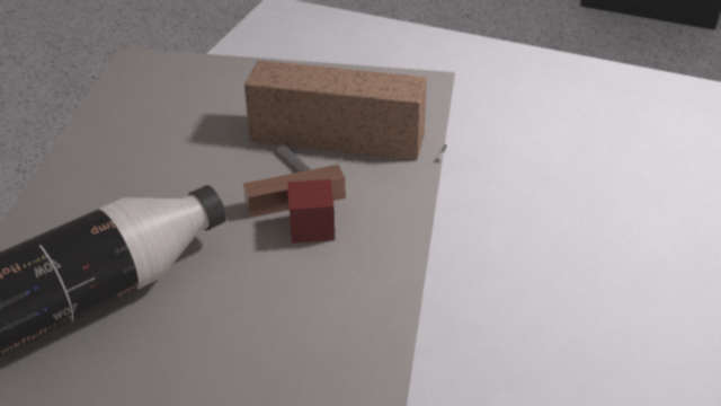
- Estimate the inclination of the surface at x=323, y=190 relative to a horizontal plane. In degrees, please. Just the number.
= 0
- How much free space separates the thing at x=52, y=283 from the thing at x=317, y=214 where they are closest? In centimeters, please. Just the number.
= 4.4
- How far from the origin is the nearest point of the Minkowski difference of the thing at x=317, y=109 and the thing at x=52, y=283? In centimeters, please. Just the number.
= 11.0
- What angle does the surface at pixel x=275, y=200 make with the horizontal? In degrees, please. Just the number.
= 90
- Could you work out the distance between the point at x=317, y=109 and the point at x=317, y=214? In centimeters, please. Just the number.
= 11.5
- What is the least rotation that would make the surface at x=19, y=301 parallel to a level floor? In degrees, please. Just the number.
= 55
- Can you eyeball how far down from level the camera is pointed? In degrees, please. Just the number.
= 39
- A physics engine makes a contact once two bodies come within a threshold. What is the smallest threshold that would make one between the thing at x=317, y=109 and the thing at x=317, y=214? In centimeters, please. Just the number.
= 7.7
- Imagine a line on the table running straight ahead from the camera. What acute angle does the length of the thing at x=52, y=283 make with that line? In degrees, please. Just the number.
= 52
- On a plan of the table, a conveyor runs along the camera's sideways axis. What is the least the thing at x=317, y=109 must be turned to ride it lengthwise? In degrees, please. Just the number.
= 12
